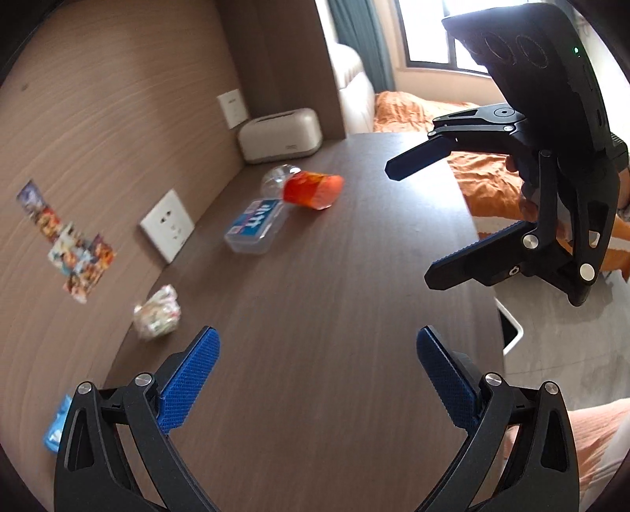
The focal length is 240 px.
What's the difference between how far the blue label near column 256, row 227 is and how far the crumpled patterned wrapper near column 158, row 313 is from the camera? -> around 7cm
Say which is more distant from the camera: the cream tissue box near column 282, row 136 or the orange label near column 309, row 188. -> the cream tissue box
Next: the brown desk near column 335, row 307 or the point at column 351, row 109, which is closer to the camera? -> the brown desk near column 335, row 307
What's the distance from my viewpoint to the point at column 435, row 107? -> around 147cm
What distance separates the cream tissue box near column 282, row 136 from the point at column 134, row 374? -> around 48cm
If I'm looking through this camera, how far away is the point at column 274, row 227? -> around 31cm
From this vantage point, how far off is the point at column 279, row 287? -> around 25cm
